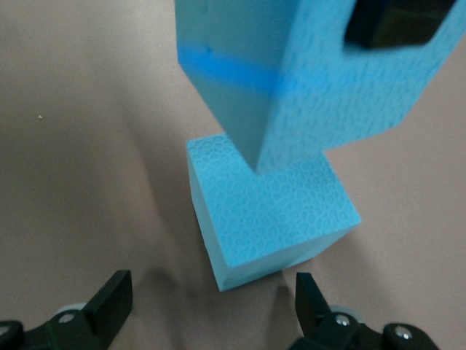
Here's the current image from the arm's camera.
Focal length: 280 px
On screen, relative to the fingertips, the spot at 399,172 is higher.
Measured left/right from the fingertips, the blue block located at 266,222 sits 2.3 cm to the right.
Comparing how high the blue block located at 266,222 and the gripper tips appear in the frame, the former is higher.
